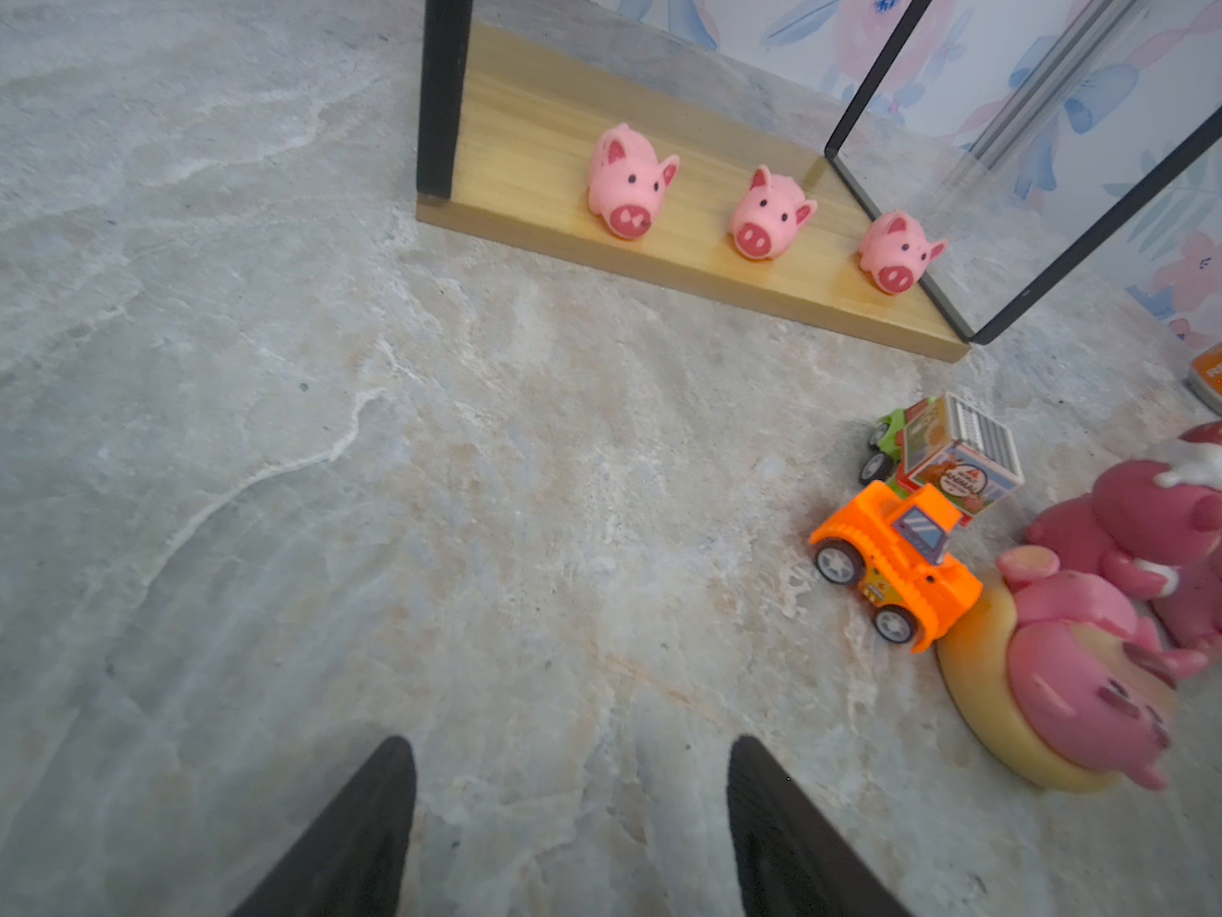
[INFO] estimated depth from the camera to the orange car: 6.0 inches
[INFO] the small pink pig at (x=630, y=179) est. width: 1.3 inches
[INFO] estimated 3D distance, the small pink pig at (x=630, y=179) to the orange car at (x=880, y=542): 6.1 inches
